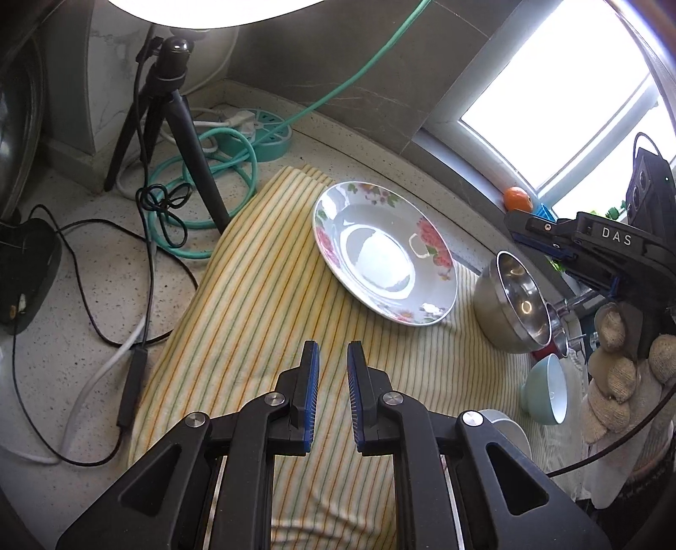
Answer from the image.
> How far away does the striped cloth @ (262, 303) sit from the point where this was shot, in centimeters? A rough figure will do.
~20 centimeters
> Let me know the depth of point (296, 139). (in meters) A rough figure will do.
~0.39 meters
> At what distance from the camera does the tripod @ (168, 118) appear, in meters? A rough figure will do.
~0.14 meters
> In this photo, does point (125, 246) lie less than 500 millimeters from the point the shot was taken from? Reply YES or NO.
YES
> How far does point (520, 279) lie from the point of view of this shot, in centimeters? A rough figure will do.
~32 centimeters
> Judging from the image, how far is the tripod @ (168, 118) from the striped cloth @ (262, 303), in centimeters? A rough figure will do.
~17 centimeters
